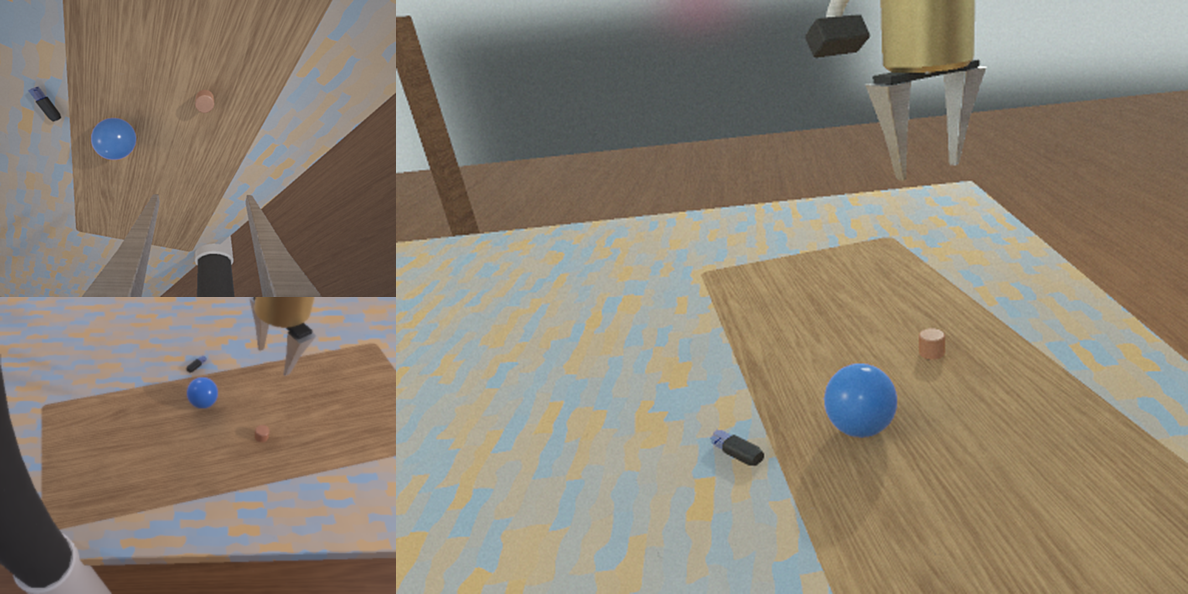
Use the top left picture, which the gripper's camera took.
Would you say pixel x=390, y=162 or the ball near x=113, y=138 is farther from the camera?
Pixel x=390, y=162.
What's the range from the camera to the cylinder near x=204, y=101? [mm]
261 millimetres.
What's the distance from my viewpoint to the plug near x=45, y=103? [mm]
279 millimetres.
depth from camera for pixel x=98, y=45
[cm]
24.6 centimetres.
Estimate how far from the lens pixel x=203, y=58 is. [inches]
9.9 inches.
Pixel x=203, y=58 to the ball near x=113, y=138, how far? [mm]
147 millimetres.
